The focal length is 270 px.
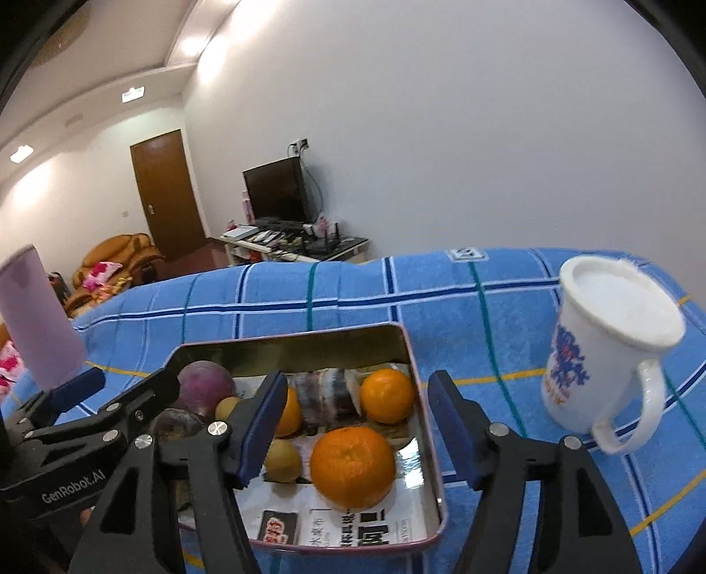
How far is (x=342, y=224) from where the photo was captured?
1638 millimetres

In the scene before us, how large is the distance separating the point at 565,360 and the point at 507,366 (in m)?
0.071

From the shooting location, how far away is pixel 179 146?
10.130ft

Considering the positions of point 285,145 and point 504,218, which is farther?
point 285,145

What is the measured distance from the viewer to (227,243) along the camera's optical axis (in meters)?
2.315

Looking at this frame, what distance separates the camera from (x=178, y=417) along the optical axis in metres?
0.128

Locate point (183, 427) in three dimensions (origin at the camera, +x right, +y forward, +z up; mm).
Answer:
(-101, 124, -72)

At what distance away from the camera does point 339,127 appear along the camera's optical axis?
1282 mm

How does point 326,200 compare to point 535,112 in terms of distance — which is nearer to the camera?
point 535,112

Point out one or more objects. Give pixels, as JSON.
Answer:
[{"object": "tin", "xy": [421, 403]}]

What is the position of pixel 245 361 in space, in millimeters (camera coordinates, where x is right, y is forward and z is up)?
(-95, 216, -49)

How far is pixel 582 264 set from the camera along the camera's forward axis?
0.440ft

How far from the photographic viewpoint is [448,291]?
224 mm

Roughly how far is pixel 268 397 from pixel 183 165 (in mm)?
4735

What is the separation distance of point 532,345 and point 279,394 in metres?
0.205

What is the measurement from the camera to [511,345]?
0.663 ft

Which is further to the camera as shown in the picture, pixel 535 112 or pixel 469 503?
pixel 535 112

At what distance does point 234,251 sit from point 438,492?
8.262 ft
